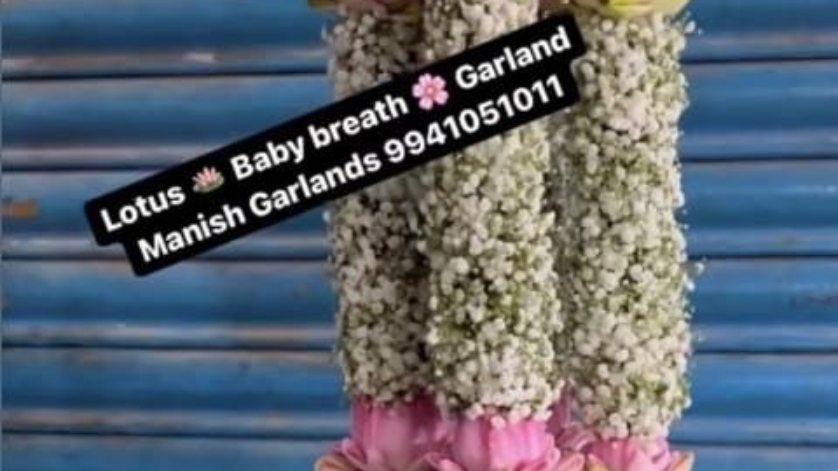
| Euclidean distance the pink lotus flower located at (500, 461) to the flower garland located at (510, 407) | 0.029 meters |
